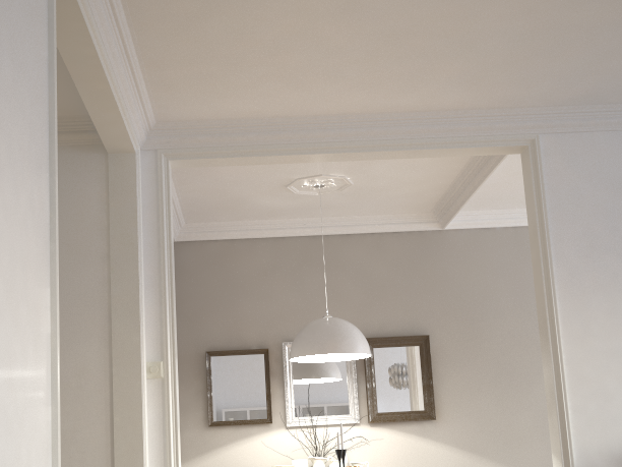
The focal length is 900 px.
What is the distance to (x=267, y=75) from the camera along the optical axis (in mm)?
4303

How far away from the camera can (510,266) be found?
7040 millimetres

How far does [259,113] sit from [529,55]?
4.52 feet

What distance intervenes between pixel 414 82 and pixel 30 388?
2.86 metres

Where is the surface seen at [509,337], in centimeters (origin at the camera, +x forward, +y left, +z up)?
(690, -151, -79)

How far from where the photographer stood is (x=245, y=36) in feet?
12.8

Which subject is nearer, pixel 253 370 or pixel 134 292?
pixel 134 292

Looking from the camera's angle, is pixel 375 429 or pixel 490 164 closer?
pixel 490 164

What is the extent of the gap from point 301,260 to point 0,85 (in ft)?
16.3

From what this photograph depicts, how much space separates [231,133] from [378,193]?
5.89 feet

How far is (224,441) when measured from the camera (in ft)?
21.6

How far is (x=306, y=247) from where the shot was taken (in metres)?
6.97

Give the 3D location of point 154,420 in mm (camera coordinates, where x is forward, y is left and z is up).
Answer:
(4513, 794, -952)

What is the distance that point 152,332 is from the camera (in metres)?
4.62

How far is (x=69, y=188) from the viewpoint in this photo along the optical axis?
4638mm

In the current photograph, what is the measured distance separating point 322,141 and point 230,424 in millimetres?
2613

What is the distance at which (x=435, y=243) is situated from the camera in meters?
7.04

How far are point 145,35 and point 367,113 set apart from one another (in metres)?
1.46

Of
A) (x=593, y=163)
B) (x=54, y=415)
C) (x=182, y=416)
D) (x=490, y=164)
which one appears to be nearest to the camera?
(x=54, y=415)

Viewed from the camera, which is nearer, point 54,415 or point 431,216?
point 54,415

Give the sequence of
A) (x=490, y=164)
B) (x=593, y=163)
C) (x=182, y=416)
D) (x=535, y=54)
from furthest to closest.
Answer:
(x=182, y=416) > (x=490, y=164) > (x=593, y=163) > (x=535, y=54)

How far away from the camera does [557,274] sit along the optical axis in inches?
190

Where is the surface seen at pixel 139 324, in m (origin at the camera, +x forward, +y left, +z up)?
(4.49, 0.86, -0.45)
